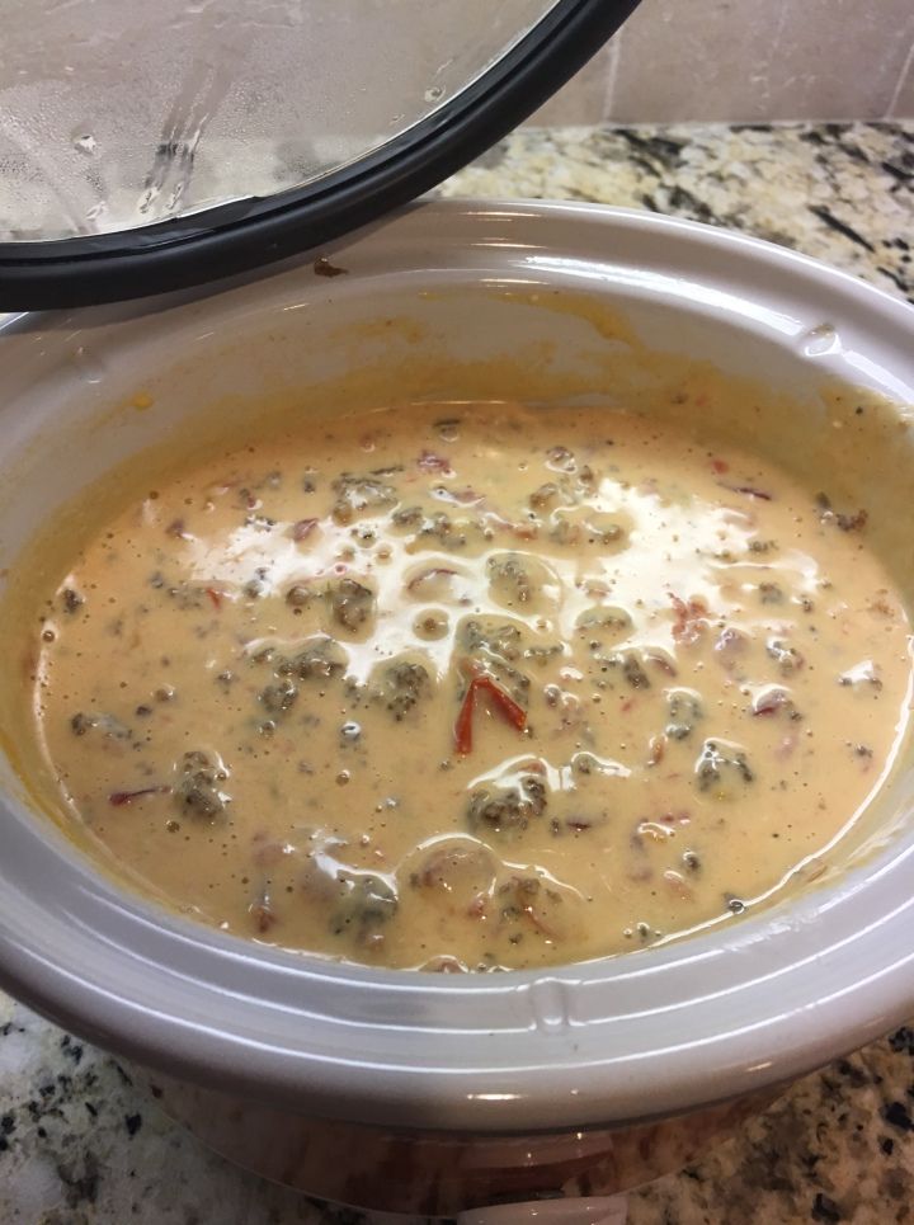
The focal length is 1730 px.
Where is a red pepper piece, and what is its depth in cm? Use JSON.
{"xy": [470, 703], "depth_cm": 50.0}
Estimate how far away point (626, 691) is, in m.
0.508
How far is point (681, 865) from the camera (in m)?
0.473
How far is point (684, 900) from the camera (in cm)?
46.8
